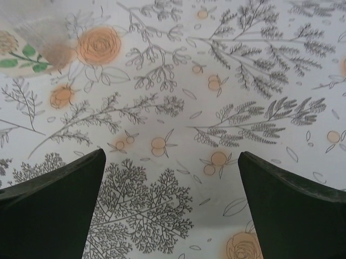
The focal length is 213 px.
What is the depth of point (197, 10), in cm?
19.2
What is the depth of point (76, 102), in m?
0.177
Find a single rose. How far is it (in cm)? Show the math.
Pixel: (98, 45)
Edges: (78, 45), (120, 45)
Size in the image = 120 − 78 = 42 px
True size ≈ 3.9 cm
Distance = focal length × true size ÷ size in the image = 213 × 3.9 ÷ 42 = 19.8 cm
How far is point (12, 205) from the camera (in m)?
0.065
